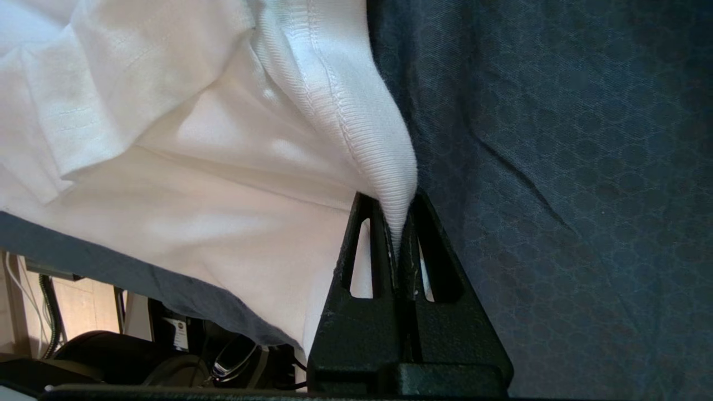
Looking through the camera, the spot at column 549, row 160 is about 5.0 inches away.
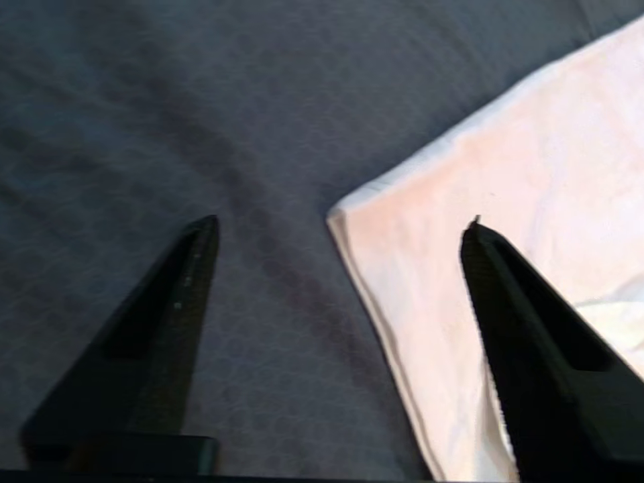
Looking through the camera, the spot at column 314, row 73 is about 5.9 inches away.
